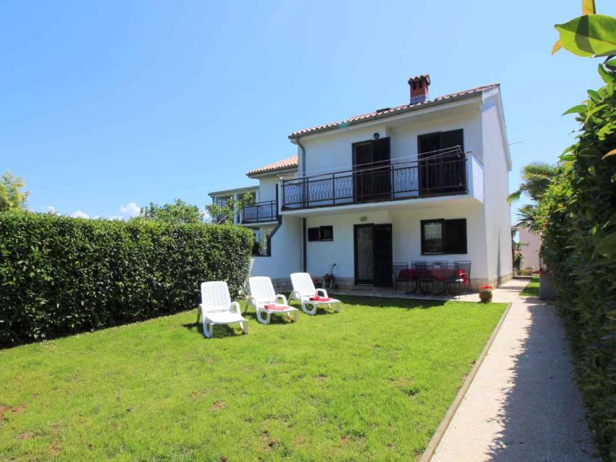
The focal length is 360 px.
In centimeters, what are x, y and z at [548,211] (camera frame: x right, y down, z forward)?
(495, -41, 751)

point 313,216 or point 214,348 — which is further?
point 313,216

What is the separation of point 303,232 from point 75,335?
10876 millimetres

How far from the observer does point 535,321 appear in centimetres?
880

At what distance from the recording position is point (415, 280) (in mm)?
13478

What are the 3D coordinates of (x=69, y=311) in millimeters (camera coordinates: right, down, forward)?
(-5432, 1825, 7908)

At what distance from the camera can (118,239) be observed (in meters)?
8.94

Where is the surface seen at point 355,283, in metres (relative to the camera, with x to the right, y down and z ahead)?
(2.10, 2.34, 15.99)

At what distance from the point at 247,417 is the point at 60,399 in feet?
8.70

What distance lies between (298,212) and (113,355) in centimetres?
1037

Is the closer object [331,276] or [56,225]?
[56,225]

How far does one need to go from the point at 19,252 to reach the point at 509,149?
2279 cm

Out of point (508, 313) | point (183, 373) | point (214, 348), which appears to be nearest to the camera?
point (183, 373)

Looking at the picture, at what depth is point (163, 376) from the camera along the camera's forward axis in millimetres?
5379

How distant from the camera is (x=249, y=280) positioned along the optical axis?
10.6 meters

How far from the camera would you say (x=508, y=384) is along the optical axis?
5.01 meters

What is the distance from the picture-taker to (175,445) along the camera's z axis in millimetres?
3445

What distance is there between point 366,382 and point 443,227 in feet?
35.4

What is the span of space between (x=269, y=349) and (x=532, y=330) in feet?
18.9

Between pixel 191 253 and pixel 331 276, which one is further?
pixel 331 276

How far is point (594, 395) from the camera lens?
3.03m

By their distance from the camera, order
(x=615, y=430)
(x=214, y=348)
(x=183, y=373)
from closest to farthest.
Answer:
(x=615, y=430) < (x=183, y=373) < (x=214, y=348)

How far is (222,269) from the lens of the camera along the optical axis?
12030 mm
